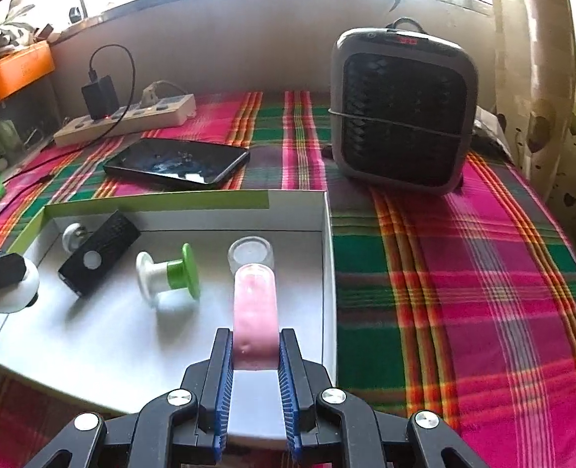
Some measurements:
Say how far the plaid cloth at (478, 276) is from the pink clip at (255, 308). (Unit: centimeters) Roughly is fine. Spell it out.
sixteen centimetres
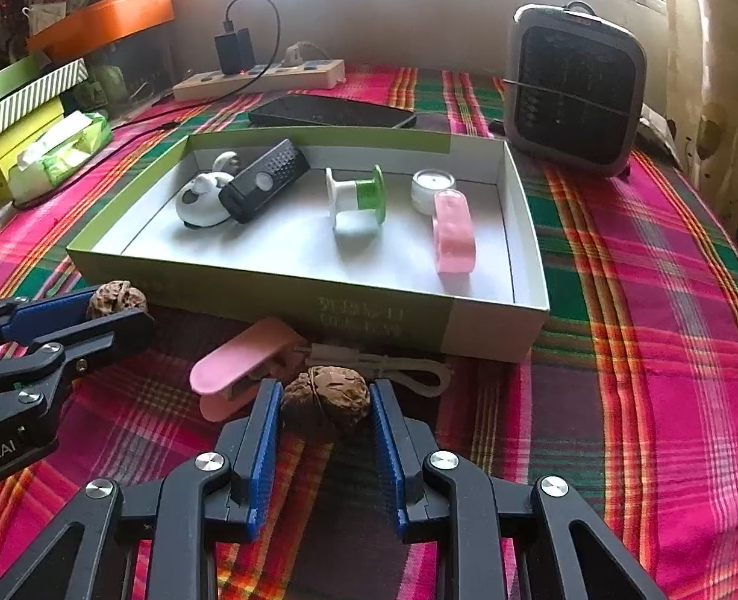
Say how far the green box at (324, 307) is from the grey heater at (575, 88). (Unit: centimeters) Roughly is fine. Spell it out.
twenty-five centimetres
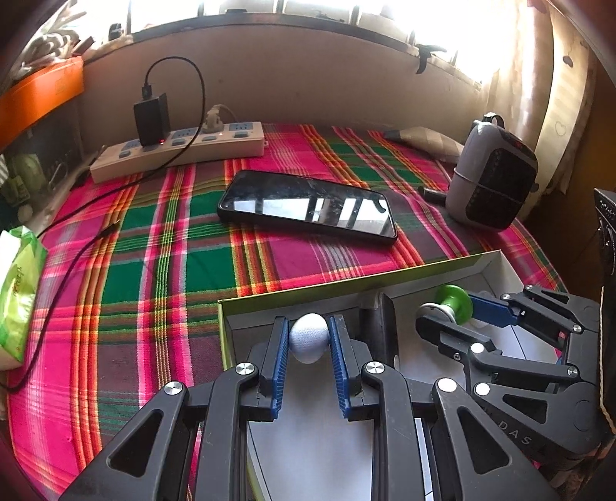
Say how far the plaid cloth at (185, 247) is from the spot at (417, 399). (Unit: centimeters) Roughly is fine. Spell it out.
eighteen centimetres
